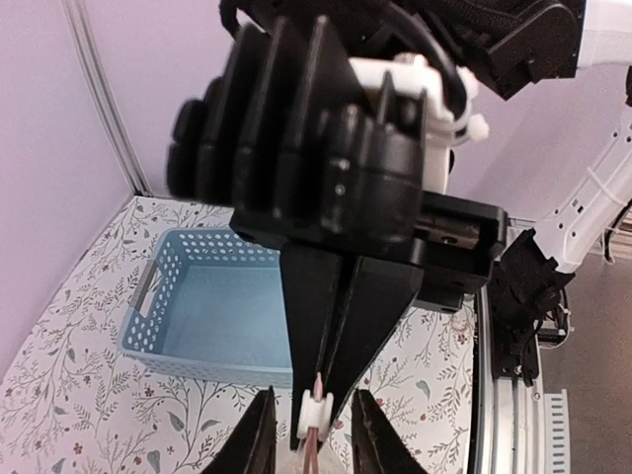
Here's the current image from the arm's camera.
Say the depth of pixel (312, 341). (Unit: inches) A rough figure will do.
Estimated at 4 inches.
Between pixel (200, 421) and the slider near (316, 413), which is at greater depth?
Pixel (200, 421).
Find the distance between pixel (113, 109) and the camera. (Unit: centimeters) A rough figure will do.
Roughly 59 centimeters from the viewpoint.
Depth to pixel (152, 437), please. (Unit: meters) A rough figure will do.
I'd estimate 0.34 meters.
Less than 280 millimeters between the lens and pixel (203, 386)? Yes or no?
No.
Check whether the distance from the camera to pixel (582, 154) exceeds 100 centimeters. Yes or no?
No.
